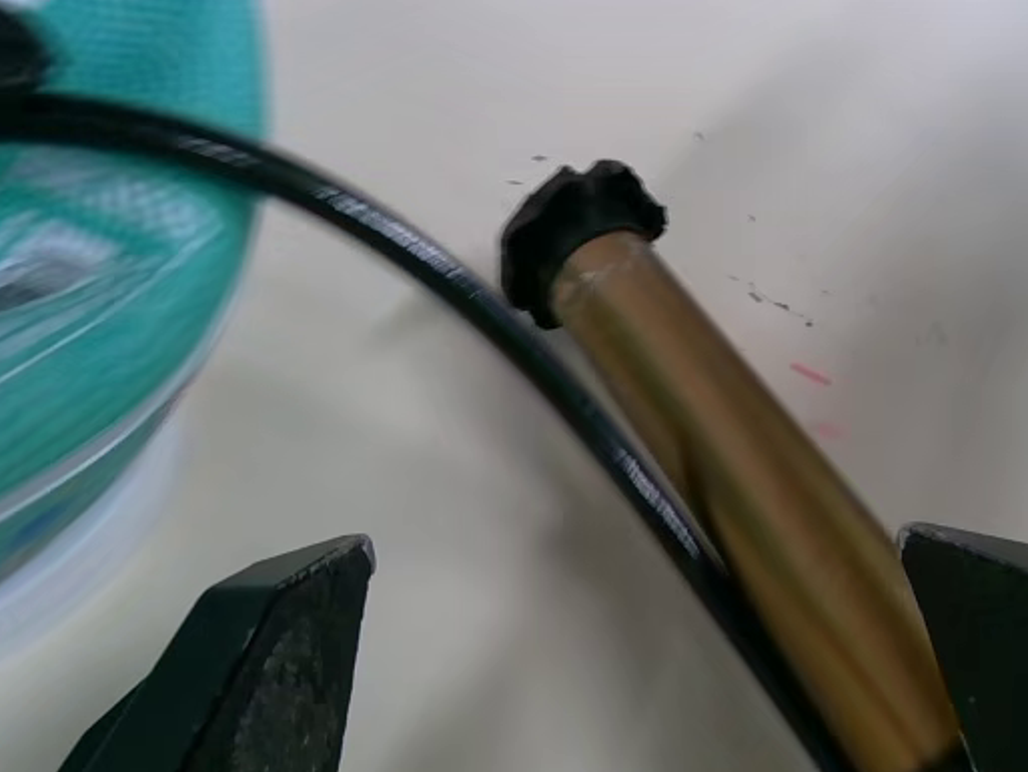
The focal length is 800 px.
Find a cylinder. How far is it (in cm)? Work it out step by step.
Pixel: (762, 482)
Edge pixels: (717, 549), (833, 466)
Size in the image = √((833 − 717)² + (549 − 466)²) = 143 px
True size ≈ 2.7 cm
Depth = focal length × true size ÷ size in the image = 800 × 2.7 ÷ 143 = 15.1 cm
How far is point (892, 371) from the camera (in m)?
0.226
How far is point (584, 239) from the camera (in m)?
0.183
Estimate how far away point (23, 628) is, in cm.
14.6
